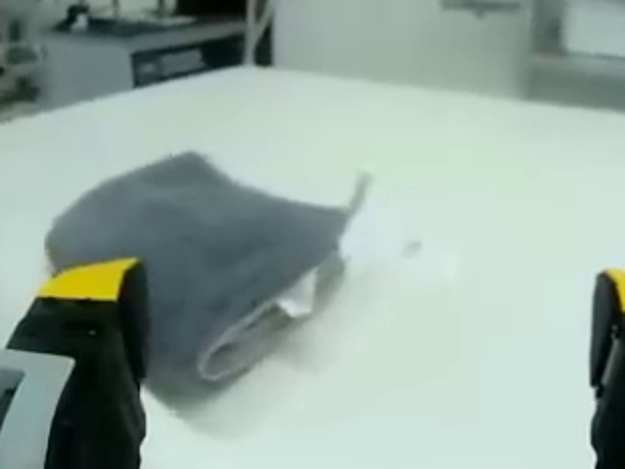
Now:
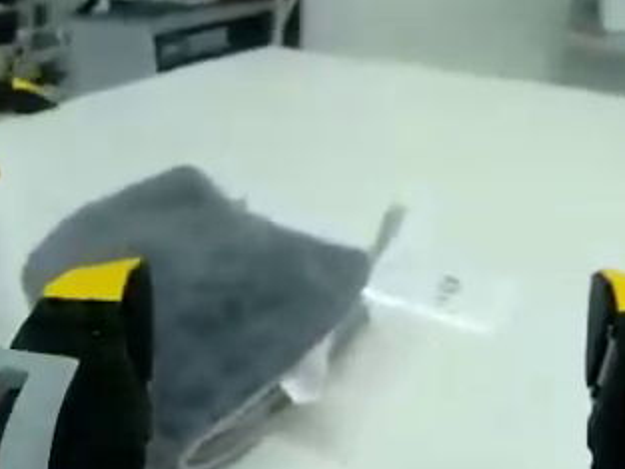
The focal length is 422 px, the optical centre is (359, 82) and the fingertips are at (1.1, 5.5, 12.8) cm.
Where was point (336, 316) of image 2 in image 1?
[318, 257]
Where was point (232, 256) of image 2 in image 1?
[230, 213]
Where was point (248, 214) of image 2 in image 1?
[238, 185]
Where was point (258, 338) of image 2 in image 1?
[249, 273]
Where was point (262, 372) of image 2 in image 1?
[256, 296]
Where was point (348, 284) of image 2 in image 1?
[327, 234]
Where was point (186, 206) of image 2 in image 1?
[185, 181]
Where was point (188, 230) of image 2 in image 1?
[186, 199]
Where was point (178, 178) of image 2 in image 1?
[179, 161]
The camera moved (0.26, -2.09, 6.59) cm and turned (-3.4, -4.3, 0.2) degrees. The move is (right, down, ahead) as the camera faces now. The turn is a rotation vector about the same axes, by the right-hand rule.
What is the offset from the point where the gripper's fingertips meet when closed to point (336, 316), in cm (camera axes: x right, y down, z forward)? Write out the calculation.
Match in image 1: (318, 257)
Lens distortion: too large to triangulate
Depth by eye ≈ 17.9 cm
Right of the camera ≈ -1.1 cm
Down from the camera ≈ 11.1 cm
Offset = (right, down, depth) - fingertips = (-1.1, 11.1, 17.9) - (1.1, 5.5, 12.8) = (-2.2, 5.6, 5.1) cm
Between the fingers? no
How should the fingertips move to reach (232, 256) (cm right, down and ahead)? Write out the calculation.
Match in image 1: (230, 213)
Lens distortion: large, but it mostly cancels out here
Corrected for the turn = (230, 213) rotated by (3.4, 4.3, -0.2) degrees = (266, 184)
Shift in y = 184 - 256 = -72 px
Pixels from centre = 184 - 82 = 102 px
Depth = (focal length · move down - pixels from centre · move ahead) / shift = (422 · (-2.09) - 102 · 6.59) / (-72) = (-881.98 - 672.18) / (-72) = -1554.16 / (-72) = 21.6 cm
Right of the camera ≈ -7.1 cm
Down from the camera ≈ 9.7 cm
Offset = (right, down, depth) - fingertips = (-7.1, 9.7, 21.6) - (1.1, 5.5, 12.8) = (-8.2, 4.2, 8.8) cm
Between the fingers? no
